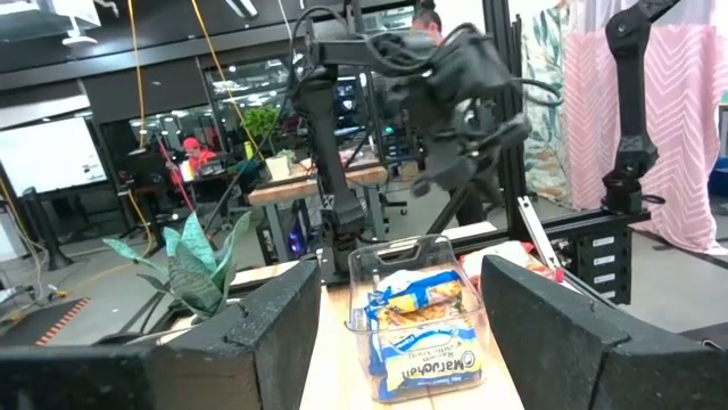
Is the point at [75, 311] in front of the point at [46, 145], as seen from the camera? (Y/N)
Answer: Y.
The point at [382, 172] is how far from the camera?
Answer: 2.06m.
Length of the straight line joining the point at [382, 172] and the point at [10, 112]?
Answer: 4.82m.
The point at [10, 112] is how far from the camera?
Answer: 4.22m.
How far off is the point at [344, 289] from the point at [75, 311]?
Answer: 3.33m.
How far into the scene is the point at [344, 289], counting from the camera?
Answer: 0.73m.
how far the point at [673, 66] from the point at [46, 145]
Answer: 5.91m.
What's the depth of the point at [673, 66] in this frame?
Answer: 2.11m.
